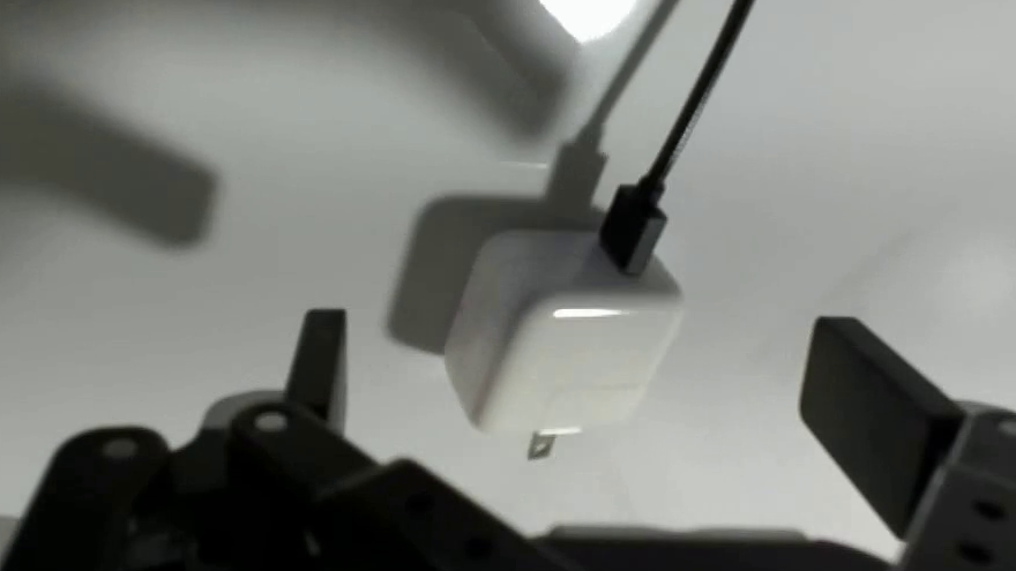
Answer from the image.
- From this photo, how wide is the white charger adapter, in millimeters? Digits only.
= 50
